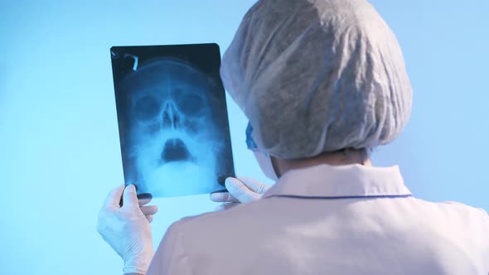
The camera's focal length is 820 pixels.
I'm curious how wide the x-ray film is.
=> Close to 176 millimeters.
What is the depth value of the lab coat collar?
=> About 942 millimeters from the camera.
